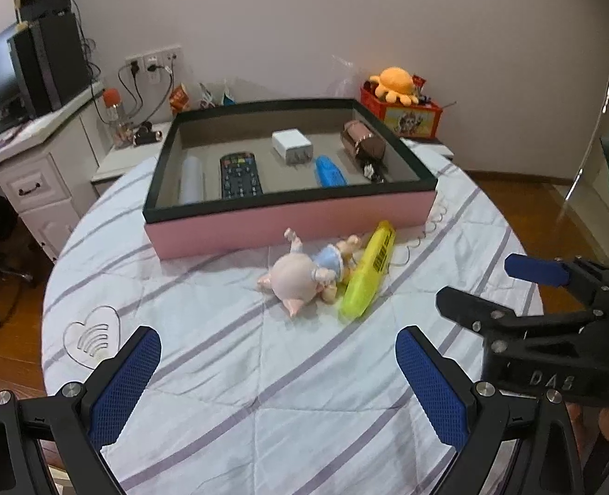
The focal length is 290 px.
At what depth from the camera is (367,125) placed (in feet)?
1.24

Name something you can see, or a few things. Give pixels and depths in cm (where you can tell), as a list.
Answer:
- clear tube (191, 175)
- brown cylinder (364, 145): 34.0 cm
- pig doll (306, 273): 21.0 cm
- black remote (240, 169): 31.6 cm
- blue comb (330, 172): 32.0 cm
- yellow marker (368, 277): 22.6 cm

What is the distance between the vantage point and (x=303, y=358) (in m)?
0.20

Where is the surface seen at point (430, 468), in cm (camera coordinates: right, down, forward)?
(9.0, 14.7, 13.5)

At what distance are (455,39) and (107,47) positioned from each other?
1.59m

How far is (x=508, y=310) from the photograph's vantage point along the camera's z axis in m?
0.11

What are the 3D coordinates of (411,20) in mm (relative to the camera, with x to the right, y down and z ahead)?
(510, -998, 907)

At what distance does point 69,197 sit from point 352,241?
3.046 ft

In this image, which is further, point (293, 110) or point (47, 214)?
point (47, 214)

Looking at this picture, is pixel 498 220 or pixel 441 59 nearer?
pixel 498 220

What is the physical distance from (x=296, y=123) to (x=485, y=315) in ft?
1.25

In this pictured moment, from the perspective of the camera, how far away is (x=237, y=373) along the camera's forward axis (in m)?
0.18

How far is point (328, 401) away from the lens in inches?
6.81

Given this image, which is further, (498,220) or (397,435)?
(498,220)

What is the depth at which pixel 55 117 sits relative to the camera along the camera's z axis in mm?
560

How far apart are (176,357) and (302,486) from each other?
129 mm

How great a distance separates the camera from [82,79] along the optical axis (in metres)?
0.71

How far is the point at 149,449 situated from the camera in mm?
134
